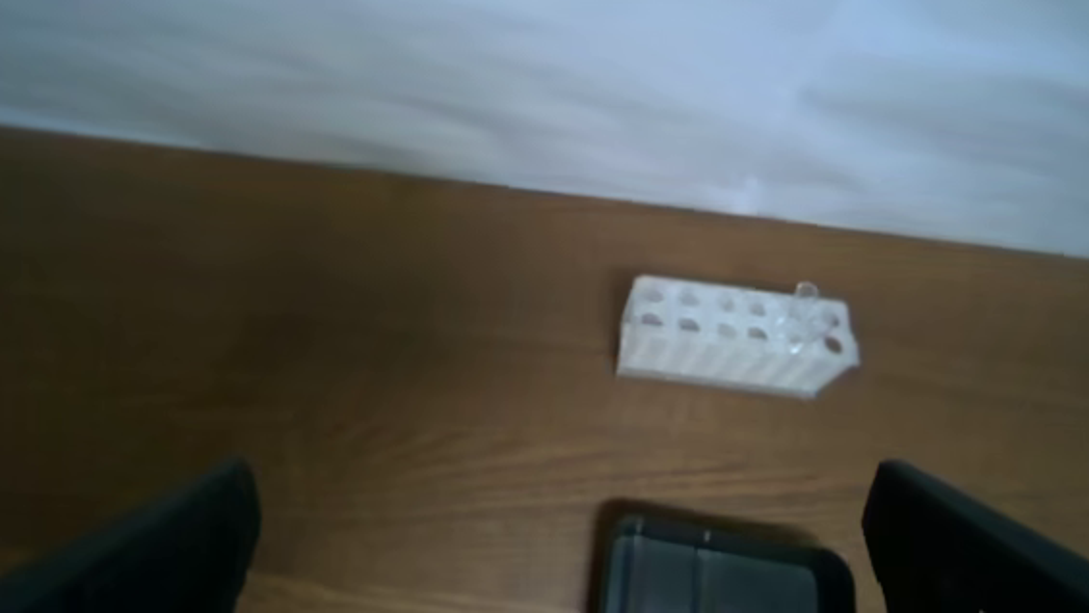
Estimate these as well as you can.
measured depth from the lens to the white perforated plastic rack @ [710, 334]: 495 mm
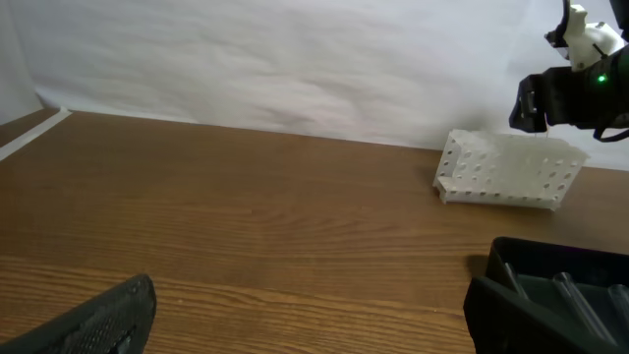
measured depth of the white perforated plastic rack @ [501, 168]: 442 mm
